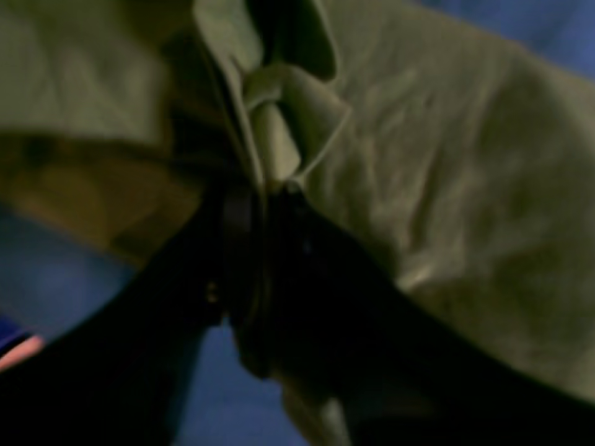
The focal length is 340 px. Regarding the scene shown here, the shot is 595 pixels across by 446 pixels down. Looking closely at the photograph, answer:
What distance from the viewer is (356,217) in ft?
0.461

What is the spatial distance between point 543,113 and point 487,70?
0.029 meters

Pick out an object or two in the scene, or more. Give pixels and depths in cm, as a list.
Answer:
- t-shirt (486,186): 15.3 cm

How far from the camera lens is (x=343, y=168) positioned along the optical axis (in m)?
0.137

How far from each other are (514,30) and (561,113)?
3.9 centimetres

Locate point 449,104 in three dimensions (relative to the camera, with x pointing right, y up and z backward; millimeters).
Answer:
(61, 48, -145)

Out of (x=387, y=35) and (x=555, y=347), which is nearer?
(x=387, y=35)

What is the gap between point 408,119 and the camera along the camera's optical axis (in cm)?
14.2

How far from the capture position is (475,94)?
0.146 metres

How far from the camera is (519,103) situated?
0.147 meters

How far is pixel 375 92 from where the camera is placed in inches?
5.39

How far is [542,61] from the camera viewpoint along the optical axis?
14.7 cm

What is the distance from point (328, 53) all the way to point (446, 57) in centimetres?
5.0

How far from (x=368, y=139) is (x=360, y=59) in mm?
30

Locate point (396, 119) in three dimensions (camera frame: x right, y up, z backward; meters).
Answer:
(0.039, 0.041, -0.141)

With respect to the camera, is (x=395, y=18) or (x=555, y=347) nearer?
(x=395, y=18)

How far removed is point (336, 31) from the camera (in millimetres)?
128
